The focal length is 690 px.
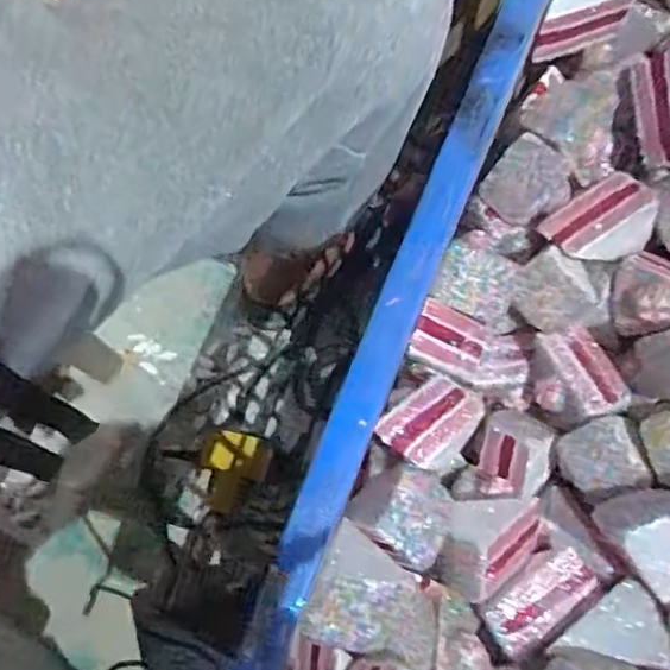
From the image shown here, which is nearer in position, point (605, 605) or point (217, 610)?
point (605, 605)

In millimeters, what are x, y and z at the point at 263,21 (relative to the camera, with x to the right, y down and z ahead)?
(-35, -153, 340)

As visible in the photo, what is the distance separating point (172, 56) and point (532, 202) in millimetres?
352

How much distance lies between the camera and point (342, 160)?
41.9cm

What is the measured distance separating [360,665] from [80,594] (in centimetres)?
41.9

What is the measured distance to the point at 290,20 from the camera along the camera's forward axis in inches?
13.27

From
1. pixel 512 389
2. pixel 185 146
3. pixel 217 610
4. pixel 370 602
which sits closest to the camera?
pixel 185 146

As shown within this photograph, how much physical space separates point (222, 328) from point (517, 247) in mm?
374

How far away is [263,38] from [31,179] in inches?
5.82

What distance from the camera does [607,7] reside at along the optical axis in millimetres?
583

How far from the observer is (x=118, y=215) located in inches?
15.36

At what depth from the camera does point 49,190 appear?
381 millimetres

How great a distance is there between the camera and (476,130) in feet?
1.444

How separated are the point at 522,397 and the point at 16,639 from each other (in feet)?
1.937

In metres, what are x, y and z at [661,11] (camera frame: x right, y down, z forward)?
(0.278, -0.276, 0.599)

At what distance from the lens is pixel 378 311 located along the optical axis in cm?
40.4

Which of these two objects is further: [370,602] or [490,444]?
[490,444]

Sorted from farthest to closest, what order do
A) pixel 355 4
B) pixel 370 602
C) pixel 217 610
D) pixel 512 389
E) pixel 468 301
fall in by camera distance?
pixel 217 610, pixel 512 389, pixel 468 301, pixel 370 602, pixel 355 4

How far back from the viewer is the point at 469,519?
1.727ft

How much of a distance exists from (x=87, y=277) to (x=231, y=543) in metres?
0.444

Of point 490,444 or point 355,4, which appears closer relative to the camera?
point 355,4

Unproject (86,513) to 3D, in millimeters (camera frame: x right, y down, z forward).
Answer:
(-279, 201, 773)

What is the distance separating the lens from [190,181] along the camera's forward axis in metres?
0.380
